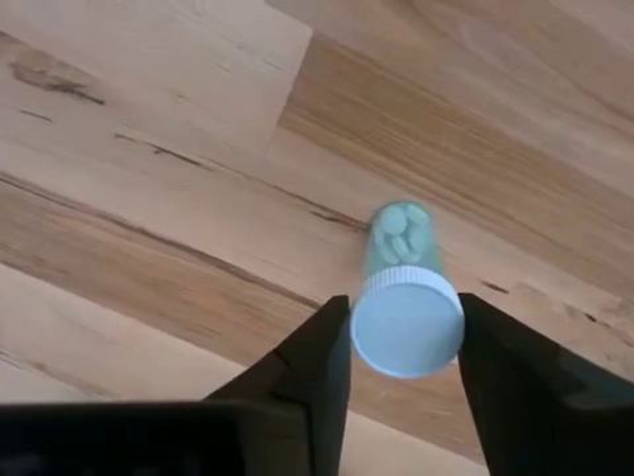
Operator: Let me know whether the green bottle exceeds 1 centimeter in width. (Y/N)
Robot: Y.
